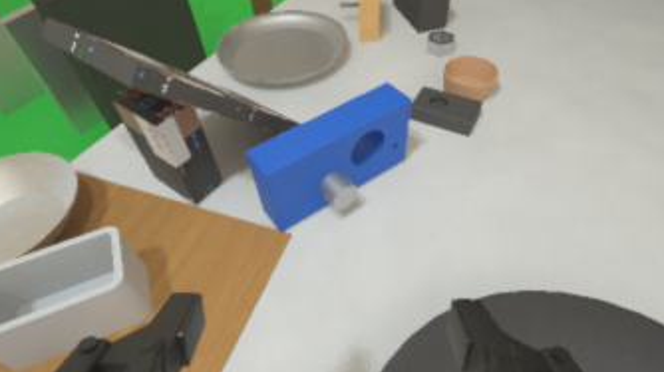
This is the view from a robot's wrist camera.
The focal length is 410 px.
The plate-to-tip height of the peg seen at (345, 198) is 2 centimetres.
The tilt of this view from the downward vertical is 41 deg.
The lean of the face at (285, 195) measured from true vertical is 0 deg.
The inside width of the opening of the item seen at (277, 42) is 17 centimetres.
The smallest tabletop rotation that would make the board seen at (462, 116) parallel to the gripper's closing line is 29 deg.
